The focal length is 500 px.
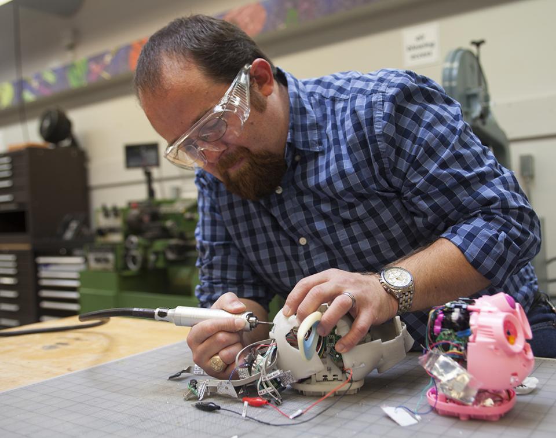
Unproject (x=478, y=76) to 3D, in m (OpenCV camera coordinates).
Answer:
(0.77, -0.54, 1.91)

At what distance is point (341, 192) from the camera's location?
45.0 inches

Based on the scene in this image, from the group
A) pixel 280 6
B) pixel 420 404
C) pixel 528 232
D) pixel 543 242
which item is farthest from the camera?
pixel 280 6

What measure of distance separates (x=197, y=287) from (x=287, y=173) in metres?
0.41

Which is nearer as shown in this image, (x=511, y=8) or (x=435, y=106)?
(x=435, y=106)

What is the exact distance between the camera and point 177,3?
347 cm

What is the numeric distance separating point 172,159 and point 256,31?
2.00 m

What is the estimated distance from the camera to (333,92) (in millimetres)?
1244

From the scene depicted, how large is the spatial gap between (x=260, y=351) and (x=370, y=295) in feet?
0.75

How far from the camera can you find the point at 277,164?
120 cm

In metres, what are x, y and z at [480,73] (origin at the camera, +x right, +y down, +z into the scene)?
(0.77, -0.56, 1.91)

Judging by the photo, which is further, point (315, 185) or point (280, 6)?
point (280, 6)

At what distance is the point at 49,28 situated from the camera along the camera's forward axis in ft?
14.4

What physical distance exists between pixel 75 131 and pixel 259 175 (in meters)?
3.50

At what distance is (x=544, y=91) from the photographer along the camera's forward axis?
214 centimetres

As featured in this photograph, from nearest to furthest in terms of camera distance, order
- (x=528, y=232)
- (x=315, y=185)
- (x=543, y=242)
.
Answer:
1. (x=528, y=232)
2. (x=315, y=185)
3. (x=543, y=242)

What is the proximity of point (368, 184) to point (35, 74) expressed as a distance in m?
4.08

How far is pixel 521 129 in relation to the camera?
2193 millimetres

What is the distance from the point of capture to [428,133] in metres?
1.02

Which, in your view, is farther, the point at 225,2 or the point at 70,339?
the point at 225,2

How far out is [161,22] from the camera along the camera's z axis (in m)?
3.54

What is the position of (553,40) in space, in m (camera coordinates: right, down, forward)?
(1.16, -0.75, 2.10)

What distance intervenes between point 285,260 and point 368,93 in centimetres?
46
